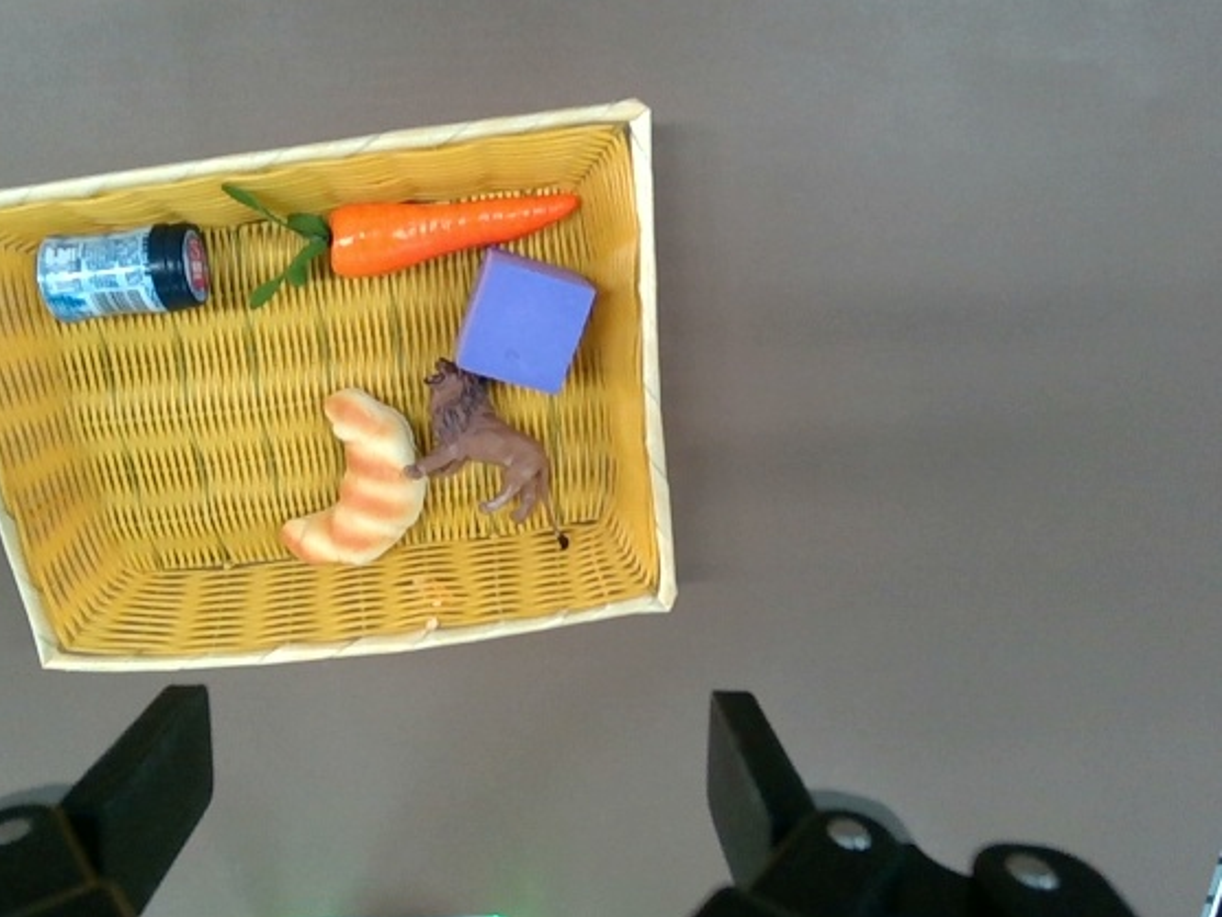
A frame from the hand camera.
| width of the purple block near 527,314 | 60 millimeters. |
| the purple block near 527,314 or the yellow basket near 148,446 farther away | The yellow basket. |
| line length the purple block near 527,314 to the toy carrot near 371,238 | 96 millimeters. |
